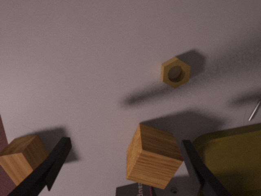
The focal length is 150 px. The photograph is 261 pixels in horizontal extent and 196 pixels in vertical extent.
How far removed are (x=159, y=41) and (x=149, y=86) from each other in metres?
0.047

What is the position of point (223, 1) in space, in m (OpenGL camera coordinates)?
(0.083, 0.086, -0.137)

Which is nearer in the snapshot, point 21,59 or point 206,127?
point 21,59

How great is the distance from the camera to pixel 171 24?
0.145 m

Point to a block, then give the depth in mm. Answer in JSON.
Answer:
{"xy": [23, 156], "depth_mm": 169}

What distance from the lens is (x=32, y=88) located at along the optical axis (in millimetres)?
170

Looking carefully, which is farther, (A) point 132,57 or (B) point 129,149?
(B) point 129,149

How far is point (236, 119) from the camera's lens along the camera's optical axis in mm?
188

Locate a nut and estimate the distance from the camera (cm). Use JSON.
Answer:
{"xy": [179, 78], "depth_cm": 15.8}

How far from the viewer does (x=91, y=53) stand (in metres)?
0.155

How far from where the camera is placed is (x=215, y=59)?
15.8 cm

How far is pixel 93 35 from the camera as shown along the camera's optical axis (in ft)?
0.487

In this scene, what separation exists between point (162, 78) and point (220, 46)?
0.214ft

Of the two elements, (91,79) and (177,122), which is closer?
(91,79)

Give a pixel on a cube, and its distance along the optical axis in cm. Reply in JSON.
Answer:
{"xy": [152, 156], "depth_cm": 15.2}

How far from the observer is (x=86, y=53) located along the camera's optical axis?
0.510 ft

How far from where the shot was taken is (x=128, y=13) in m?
0.141

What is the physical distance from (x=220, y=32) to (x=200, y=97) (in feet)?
0.224

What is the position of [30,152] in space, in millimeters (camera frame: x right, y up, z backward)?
(-115, -64, -179)

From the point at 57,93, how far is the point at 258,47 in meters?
0.215

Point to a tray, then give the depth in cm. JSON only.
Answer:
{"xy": [233, 158], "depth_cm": 21.0}
